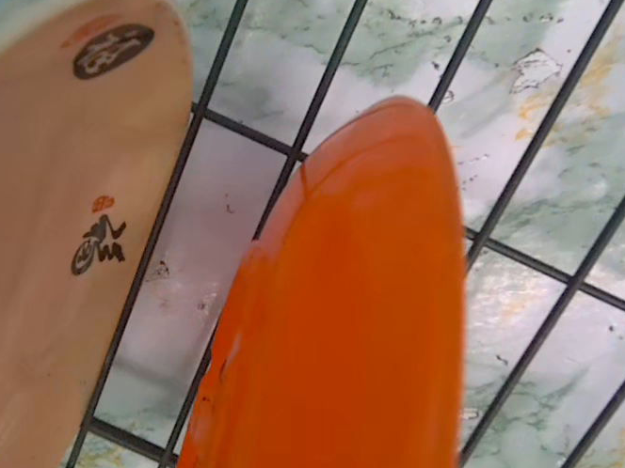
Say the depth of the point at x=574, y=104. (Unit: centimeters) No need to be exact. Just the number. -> 18
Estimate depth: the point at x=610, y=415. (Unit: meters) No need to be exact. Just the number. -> 0.21
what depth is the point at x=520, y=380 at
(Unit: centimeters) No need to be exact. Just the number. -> 21
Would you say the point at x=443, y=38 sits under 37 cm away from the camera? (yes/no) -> Yes.
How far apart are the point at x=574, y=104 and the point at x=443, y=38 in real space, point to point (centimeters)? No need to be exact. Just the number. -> 4
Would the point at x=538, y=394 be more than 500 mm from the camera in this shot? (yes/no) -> No.
